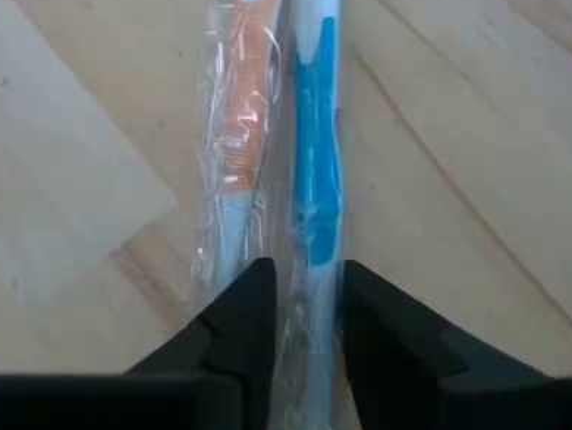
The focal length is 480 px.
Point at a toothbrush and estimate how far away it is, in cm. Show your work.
Position in the image: (247, 150)
Edge pixels: (222, 107), (268, 113)
Apparent size = √((268 − 222)² + (113 − 107)²) = 46 px
Real size ≈ 1.2 cm
Depth = focal length × real size ÷ apparent size = 480 × 1.2 ÷ 46 = 12.5 cm
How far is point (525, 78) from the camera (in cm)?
12.9
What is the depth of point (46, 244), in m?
0.112
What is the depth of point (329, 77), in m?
0.115
